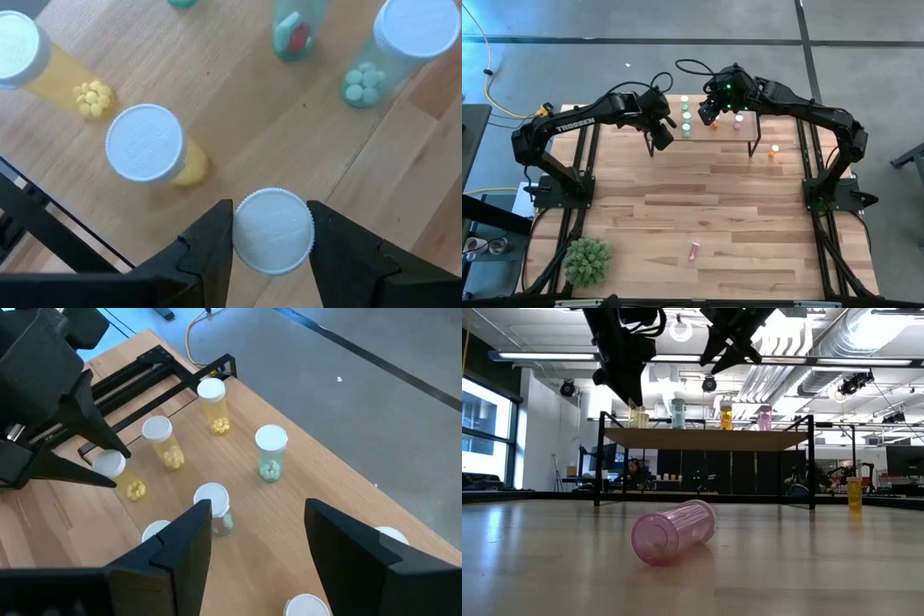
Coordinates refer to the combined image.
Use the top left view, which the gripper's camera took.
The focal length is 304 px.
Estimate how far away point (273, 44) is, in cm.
16.6
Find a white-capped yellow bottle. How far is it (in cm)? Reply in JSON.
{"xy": [272, 231], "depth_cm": 9.1}
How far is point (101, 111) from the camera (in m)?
0.165
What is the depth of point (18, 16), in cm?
10.9
